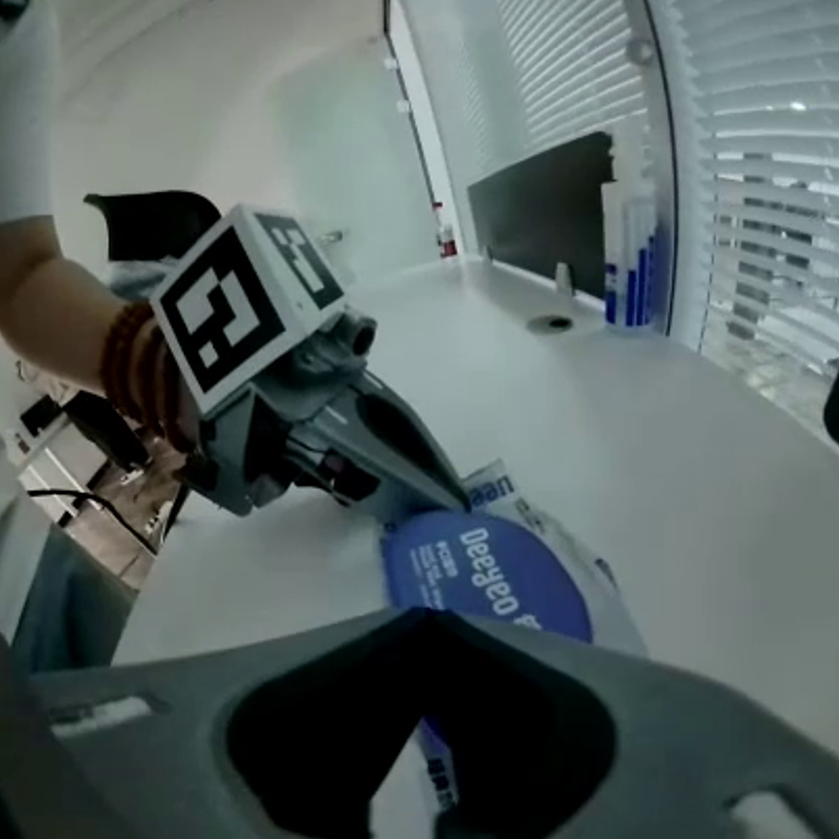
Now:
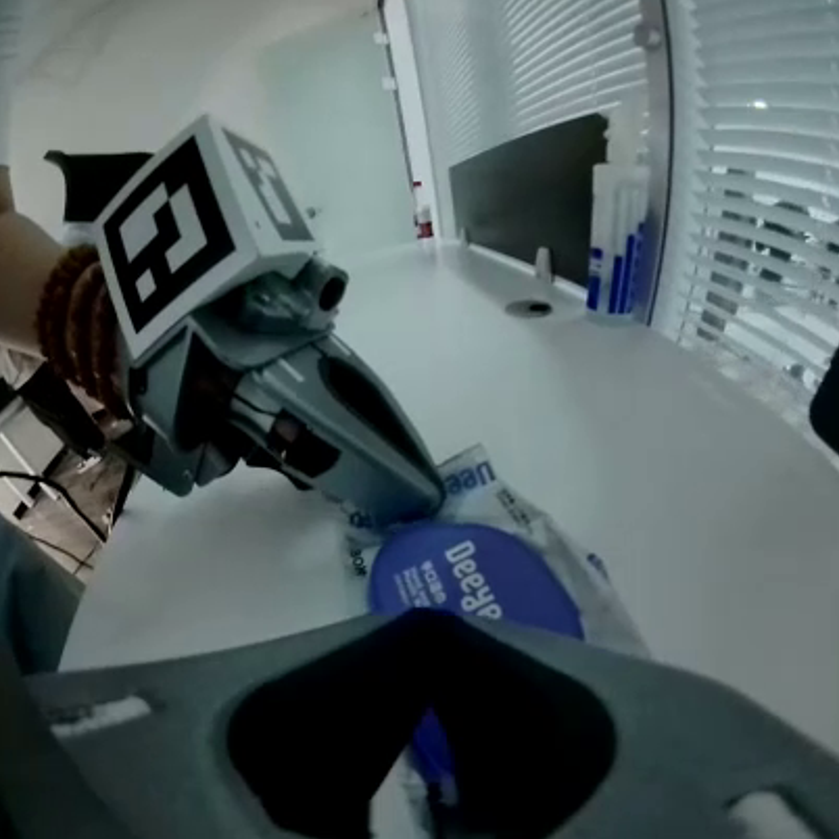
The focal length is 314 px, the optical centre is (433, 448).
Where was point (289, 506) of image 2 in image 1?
[329, 515]
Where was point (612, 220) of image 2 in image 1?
[623, 236]
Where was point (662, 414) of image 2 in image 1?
[676, 424]
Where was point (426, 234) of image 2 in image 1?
[450, 253]
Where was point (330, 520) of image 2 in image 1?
[367, 529]
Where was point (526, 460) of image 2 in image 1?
[544, 473]
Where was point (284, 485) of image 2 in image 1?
[327, 499]
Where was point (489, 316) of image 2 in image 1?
[512, 335]
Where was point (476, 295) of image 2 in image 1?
[500, 314]
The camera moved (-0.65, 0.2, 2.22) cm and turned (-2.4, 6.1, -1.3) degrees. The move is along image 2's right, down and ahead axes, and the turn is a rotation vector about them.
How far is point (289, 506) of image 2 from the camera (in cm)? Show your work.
Match in image 1: (329, 515)
Lens distortion: too large to triangulate
Estimated depth ≈ 20.2 cm
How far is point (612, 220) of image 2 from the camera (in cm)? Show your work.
Match in image 1: (623, 236)
Lens distortion: too large to triangulate
Estimated depth ≈ 25.8 cm
